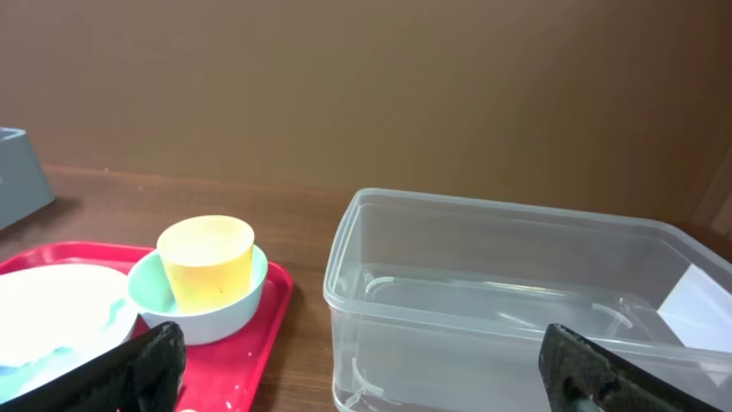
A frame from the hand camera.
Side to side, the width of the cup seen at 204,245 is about 0.072 meters.
